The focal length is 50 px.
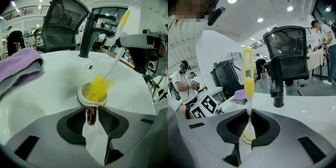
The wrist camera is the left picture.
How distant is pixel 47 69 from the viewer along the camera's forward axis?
0.373ft

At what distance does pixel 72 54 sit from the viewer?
0.652ft

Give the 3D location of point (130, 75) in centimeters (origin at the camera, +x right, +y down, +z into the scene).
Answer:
(32.5, -6.4, 25.7)

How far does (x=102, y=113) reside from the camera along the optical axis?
0.265ft

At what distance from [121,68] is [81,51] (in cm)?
30.2

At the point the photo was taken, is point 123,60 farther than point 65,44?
Yes

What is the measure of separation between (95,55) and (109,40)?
4121mm

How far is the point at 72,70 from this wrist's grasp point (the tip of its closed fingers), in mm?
121

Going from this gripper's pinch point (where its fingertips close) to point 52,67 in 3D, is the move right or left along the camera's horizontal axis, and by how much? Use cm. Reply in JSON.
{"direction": "left", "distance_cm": 10.9}

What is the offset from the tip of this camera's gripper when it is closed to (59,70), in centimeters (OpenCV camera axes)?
(-8.8, -8.5, 1.5)

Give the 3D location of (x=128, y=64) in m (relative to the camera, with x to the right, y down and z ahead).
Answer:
(0.874, -0.389, 0.714)

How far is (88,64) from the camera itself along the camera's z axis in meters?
0.187

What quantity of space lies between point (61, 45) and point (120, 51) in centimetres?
65.6

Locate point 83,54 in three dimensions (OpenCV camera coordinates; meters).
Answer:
(-0.005, -0.127, 0.191)

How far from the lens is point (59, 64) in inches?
5.41

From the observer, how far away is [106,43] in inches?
105.96

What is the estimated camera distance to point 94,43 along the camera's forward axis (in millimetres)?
2606

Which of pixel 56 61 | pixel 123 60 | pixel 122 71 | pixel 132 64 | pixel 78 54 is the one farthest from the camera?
pixel 123 60

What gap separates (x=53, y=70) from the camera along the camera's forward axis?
0.117 meters

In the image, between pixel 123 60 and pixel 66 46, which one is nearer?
pixel 66 46

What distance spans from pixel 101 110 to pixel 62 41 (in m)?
0.746

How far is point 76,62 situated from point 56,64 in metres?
0.064

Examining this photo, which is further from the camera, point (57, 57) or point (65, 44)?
point (65, 44)

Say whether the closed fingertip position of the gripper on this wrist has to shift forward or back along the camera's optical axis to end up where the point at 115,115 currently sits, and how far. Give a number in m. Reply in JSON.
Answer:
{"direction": "back", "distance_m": 0.055}

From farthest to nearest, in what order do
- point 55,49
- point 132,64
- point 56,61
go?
1. point 55,49
2. point 56,61
3. point 132,64

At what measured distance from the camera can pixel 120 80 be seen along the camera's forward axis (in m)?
0.292

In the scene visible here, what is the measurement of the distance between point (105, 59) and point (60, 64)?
25.3 cm
